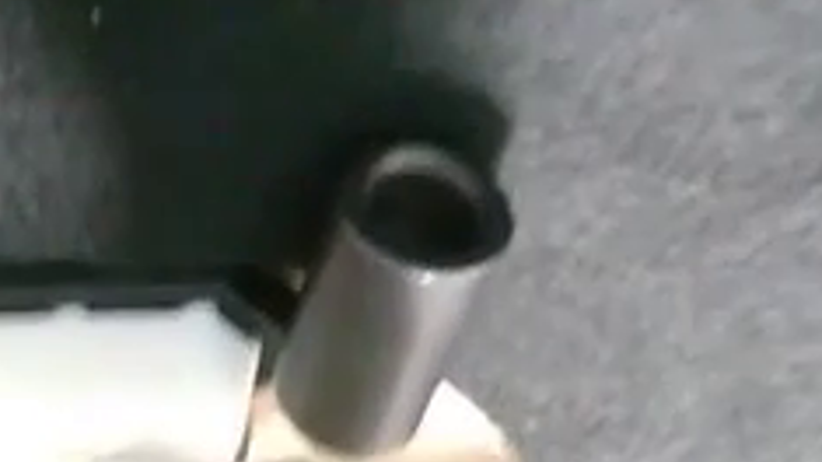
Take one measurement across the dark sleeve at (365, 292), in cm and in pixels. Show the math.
Actual span ≈ 1.6 cm
Endpoints: (315, 267), (453, 335)
Span in pixels = √((453 − 315)² + (335 − 267)²) = 154 px
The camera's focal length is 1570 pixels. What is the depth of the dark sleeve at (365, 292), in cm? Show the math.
Depth = focal length × actual span ÷ span in pixels = 1570 × 1.6 ÷ 154 = 16.3 cm
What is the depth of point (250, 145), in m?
0.16
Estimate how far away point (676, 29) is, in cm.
14.5
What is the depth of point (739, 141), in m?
0.15
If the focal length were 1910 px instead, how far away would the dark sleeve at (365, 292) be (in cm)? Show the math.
Depth = focal length × actual span ÷ span in pixels = 1910 × 1.6 ÷ 154 = 19.8 cm
